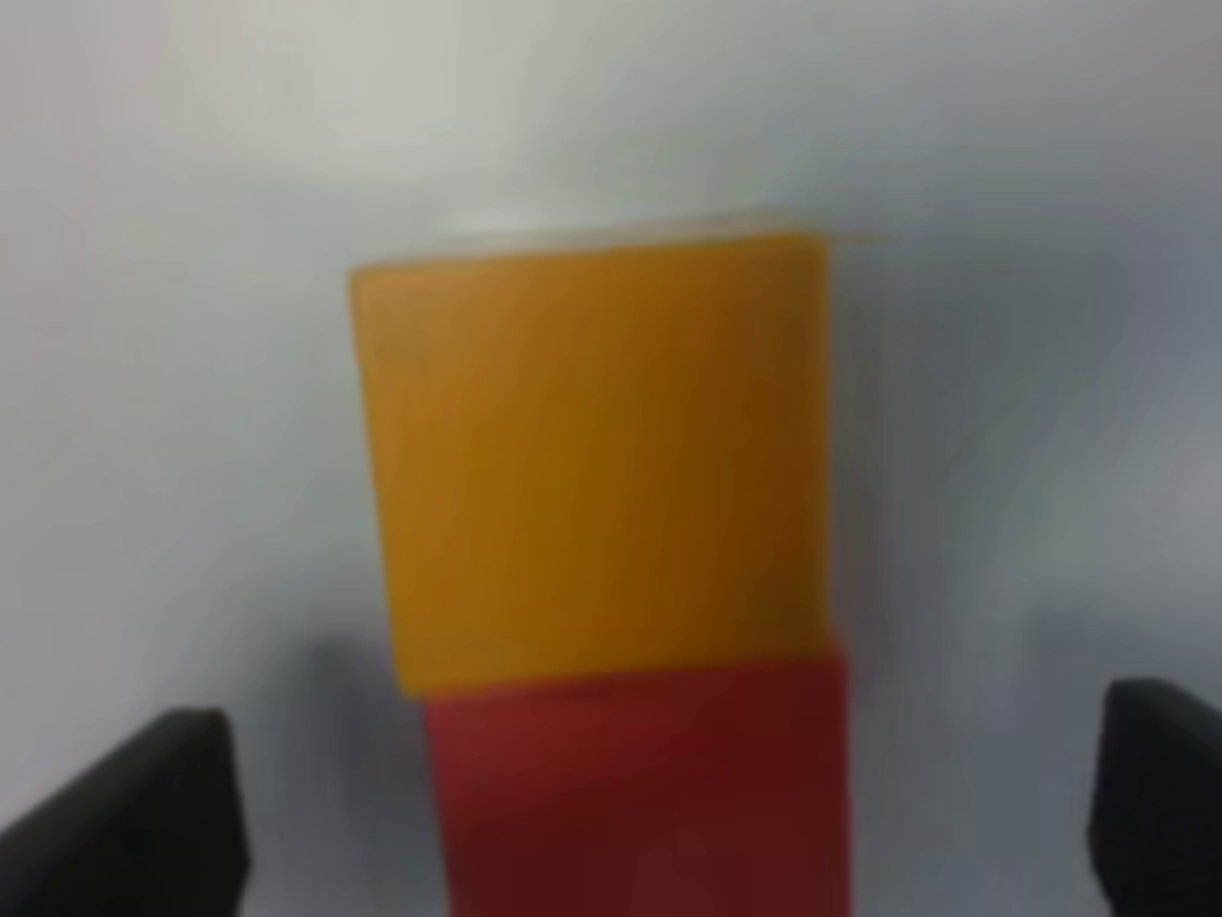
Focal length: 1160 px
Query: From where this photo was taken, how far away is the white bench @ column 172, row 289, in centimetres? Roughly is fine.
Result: Approximately 13 centimetres.
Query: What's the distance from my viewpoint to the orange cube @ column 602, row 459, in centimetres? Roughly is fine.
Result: Its depth is about 11 centimetres.
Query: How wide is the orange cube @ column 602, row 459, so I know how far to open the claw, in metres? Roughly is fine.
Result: I'd put it at 0.04 metres.
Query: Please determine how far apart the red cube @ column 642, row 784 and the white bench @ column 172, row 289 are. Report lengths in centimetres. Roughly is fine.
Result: Just about 8 centimetres.
